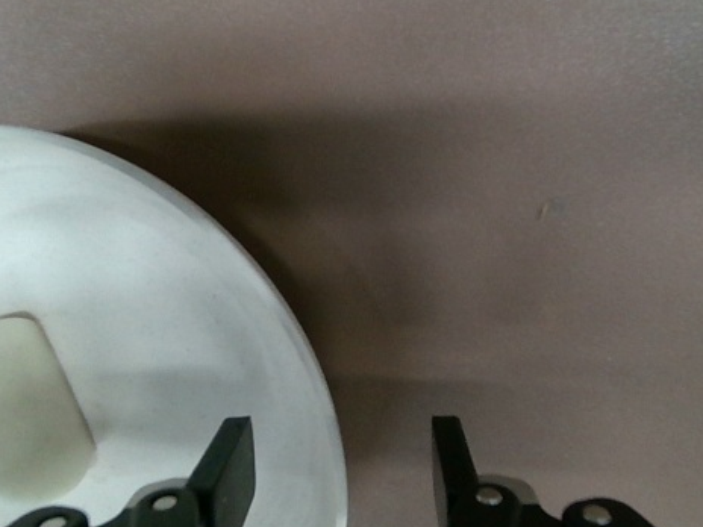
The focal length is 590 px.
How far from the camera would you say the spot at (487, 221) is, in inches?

about 6.1 in

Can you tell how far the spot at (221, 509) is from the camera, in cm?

about 13.2 cm

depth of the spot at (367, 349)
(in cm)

about 17.6 cm

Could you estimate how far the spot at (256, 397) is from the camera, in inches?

about 7.3 in

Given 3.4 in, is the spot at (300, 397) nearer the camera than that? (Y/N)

N

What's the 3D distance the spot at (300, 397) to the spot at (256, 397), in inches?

about 0.7 in

